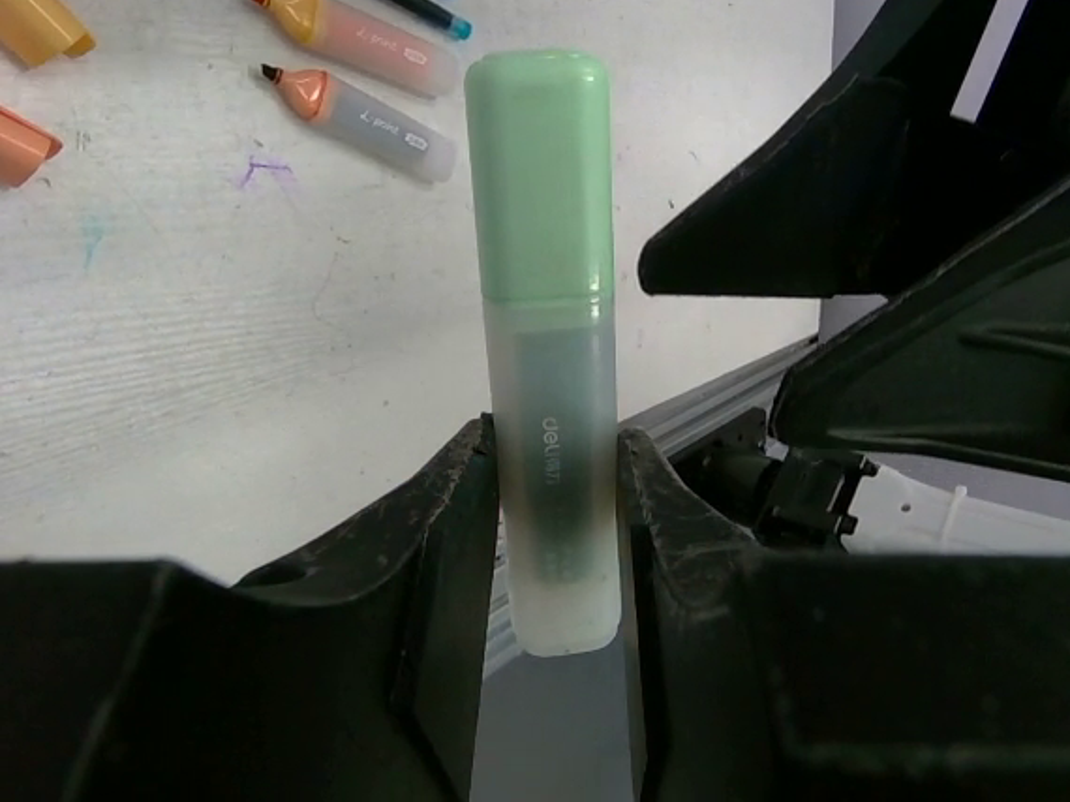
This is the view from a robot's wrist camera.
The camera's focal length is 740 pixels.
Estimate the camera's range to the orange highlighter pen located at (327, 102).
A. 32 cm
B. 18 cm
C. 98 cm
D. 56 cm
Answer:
A
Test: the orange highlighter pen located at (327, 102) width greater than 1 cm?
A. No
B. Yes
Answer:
B
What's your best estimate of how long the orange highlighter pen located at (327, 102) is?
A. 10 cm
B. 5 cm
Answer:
A
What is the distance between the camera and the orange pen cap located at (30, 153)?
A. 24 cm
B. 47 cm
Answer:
A
